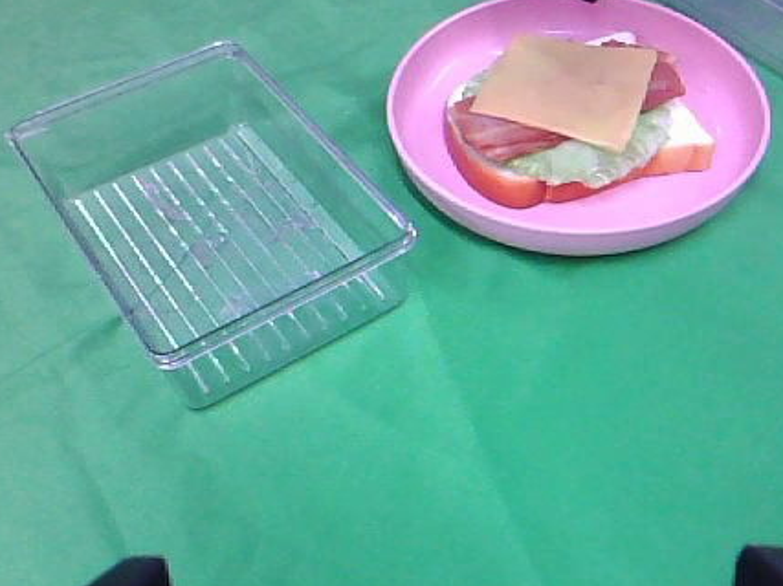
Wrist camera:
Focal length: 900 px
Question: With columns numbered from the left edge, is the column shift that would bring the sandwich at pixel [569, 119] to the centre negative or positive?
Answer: negative

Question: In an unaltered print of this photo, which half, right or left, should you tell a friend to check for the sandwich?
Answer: right

